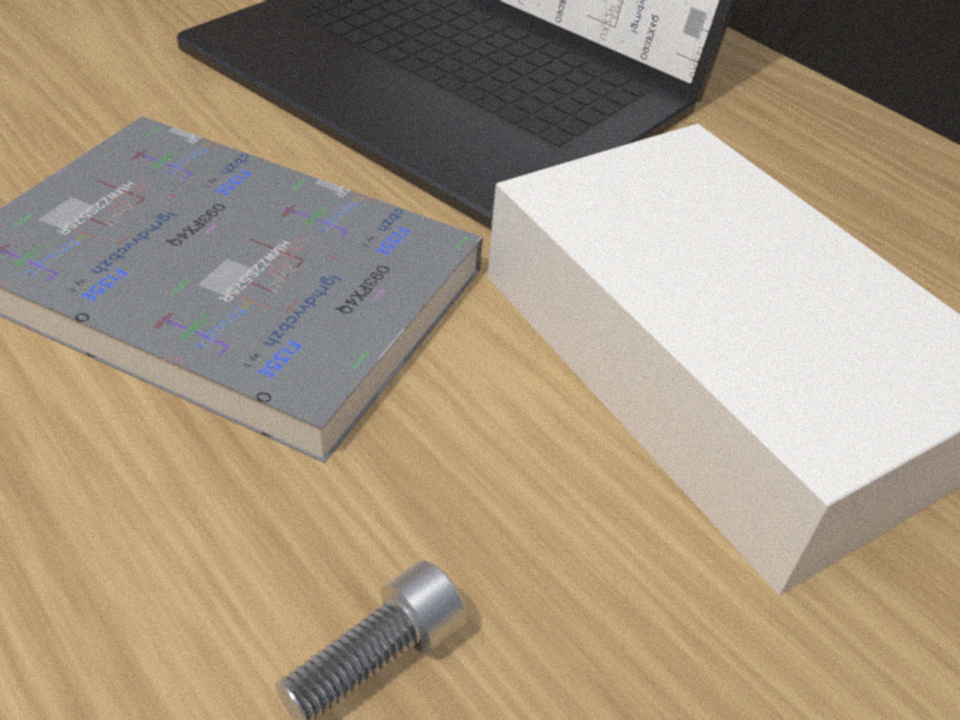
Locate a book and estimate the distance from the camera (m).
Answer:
(230, 280), 0.479 m

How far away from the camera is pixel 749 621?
387mm

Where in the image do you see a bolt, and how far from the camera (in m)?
(396, 626), 0.348 m

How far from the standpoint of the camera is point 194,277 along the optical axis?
0.479 m

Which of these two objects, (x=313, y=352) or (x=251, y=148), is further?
(x=251, y=148)

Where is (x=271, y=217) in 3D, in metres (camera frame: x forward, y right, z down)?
(0.519, -0.115, -0.079)

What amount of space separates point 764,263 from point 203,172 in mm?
318

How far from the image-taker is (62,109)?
628 millimetres

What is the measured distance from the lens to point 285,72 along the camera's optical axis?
659 millimetres

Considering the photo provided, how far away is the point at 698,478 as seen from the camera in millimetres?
418

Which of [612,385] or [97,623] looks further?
[612,385]

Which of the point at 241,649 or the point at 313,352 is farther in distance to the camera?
the point at 313,352

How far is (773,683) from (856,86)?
6.549ft

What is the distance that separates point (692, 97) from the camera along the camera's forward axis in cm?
67.2

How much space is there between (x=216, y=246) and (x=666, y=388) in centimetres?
24.8

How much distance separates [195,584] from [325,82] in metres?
0.393

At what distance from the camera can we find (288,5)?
734 millimetres

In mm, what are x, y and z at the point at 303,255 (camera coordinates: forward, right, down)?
(497, -94, -55)

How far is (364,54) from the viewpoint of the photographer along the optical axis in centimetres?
68.5
